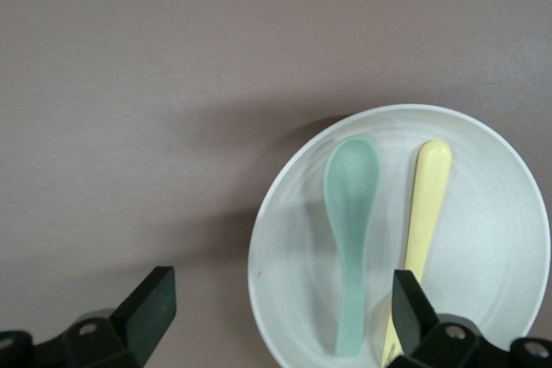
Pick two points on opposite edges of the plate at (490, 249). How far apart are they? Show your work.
True size ~ 19.8 cm
Edges: (248, 266), (545, 207)
Apparent size = sqrt((545 - 248)**2 + (266 - 207)**2) = 303 px
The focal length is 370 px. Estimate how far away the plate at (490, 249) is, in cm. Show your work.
Depth = focal length * true size / apparent size = 370 * 19.8 / 303 = 24.2 cm
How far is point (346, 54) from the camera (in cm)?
24.8
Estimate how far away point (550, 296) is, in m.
0.279
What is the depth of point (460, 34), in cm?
25.9
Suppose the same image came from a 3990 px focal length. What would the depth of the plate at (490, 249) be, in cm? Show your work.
Depth = focal length * true size / apparent size = 3990 * 19.8 / 303 = 260.7 cm
